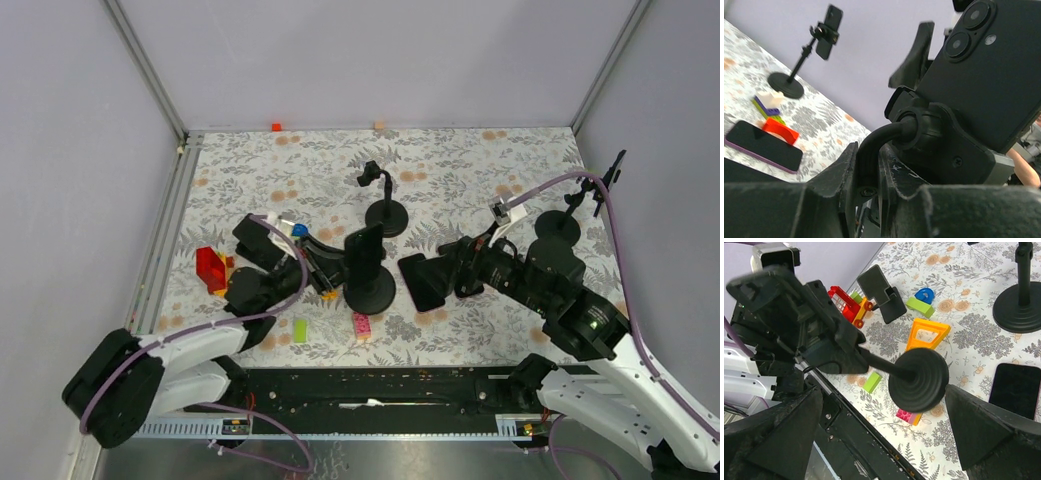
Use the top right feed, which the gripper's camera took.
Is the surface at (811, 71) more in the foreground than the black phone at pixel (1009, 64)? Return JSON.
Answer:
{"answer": false}
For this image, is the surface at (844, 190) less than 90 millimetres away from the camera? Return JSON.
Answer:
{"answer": true}
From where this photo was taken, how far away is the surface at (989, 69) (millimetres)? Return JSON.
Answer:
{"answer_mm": 109}
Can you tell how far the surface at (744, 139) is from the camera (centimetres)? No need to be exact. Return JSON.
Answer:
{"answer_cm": 39}
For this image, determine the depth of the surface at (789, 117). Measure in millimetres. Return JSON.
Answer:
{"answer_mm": 547}
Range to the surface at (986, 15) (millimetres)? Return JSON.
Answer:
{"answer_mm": 111}
